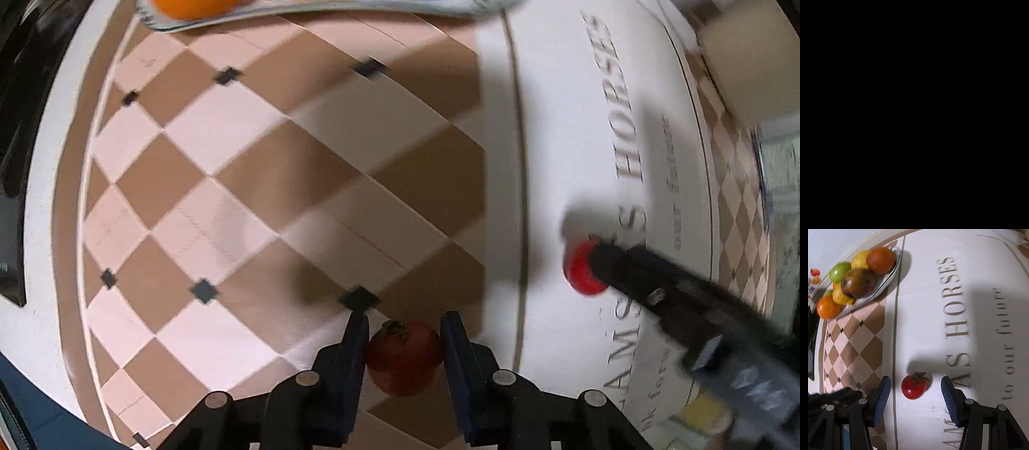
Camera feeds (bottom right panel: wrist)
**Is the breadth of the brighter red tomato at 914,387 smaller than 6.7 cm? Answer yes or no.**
yes

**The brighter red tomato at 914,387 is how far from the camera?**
approximately 11.9 cm

